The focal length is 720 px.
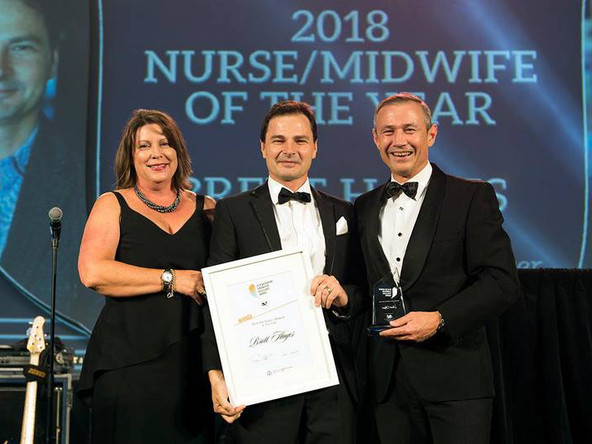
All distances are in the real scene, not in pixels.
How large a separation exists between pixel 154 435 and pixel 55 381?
1.23 metres

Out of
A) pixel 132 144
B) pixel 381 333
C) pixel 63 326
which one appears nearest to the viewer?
pixel 381 333

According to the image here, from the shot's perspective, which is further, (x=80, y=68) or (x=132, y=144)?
(x=80, y=68)

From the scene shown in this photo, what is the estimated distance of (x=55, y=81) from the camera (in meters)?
5.24

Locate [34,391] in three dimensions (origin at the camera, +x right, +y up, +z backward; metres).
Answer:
(-1.29, -0.83, -3.56)

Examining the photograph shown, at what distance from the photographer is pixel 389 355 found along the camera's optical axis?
2.57 m

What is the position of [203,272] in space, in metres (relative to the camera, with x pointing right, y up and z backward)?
(-0.31, -0.17, -2.45)

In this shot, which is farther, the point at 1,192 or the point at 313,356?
the point at 1,192

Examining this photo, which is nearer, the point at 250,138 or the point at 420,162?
the point at 420,162

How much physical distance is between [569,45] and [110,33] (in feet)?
10.9

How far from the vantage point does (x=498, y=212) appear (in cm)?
264

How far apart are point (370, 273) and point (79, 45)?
354 centimetres

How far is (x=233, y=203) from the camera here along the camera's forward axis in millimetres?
2680

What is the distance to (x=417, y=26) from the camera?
5272mm

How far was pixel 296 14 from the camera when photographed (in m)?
5.27

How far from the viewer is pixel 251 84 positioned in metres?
5.24

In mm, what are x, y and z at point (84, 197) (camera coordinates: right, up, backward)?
(-1519, 179, -5196)

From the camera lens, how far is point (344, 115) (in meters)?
5.25

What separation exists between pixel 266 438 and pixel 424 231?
90 centimetres

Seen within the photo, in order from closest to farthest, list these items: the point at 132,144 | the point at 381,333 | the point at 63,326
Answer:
the point at 381,333 < the point at 132,144 < the point at 63,326

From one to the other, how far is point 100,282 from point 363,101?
9.91 feet

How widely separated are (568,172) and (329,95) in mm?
1790

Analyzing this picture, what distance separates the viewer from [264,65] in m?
5.26
